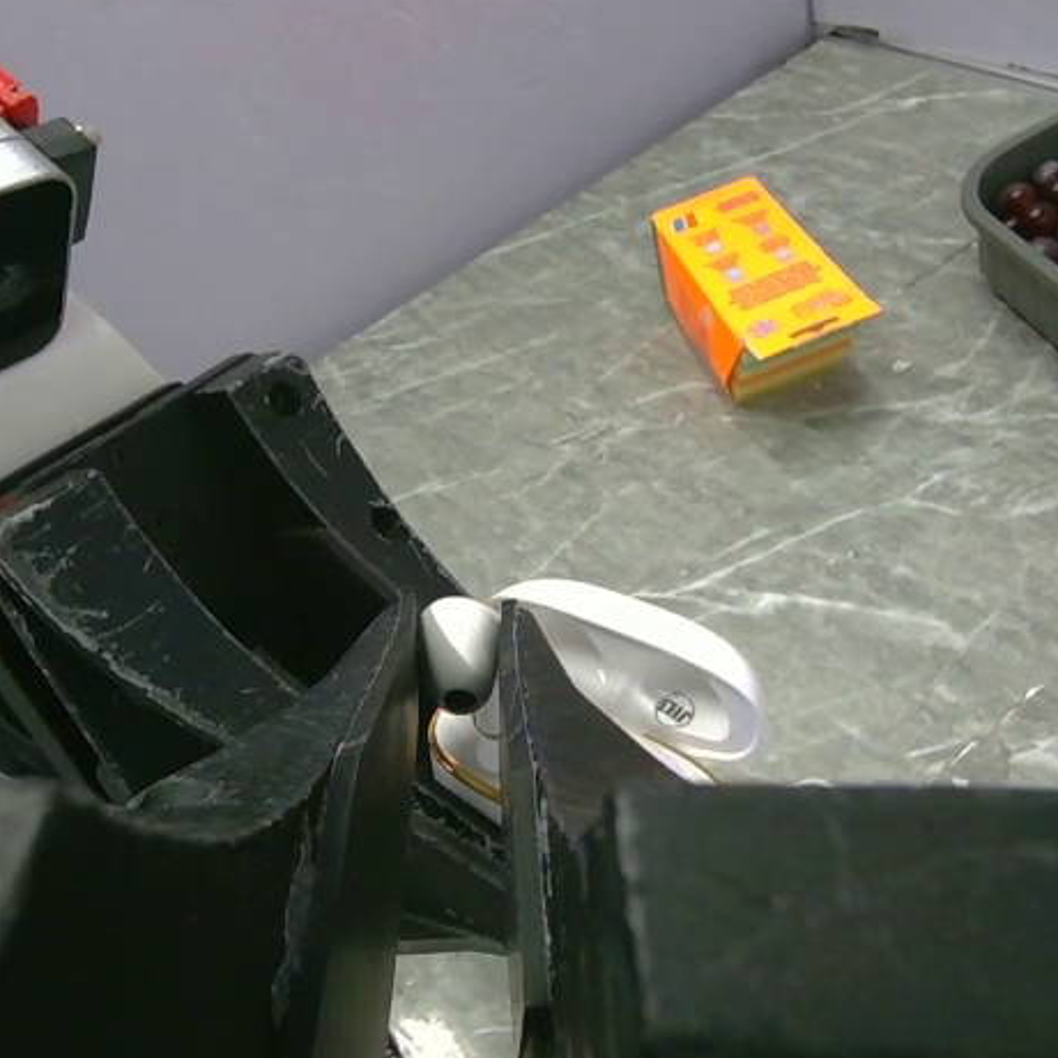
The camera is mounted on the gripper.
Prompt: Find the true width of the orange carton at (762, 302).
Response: 8.9 centimetres

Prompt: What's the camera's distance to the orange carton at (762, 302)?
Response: 50.1 centimetres

